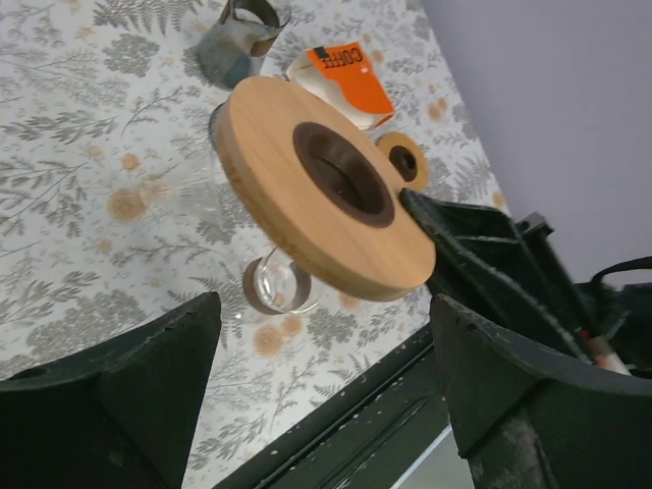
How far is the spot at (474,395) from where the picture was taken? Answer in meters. 0.102 m.
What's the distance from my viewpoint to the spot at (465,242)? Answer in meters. 0.213 m.
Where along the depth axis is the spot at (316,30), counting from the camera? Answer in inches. 26.6 in.
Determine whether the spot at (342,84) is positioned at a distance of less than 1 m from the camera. Yes.
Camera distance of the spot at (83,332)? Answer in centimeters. 41.2 cm.
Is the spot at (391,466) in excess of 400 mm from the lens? Yes.
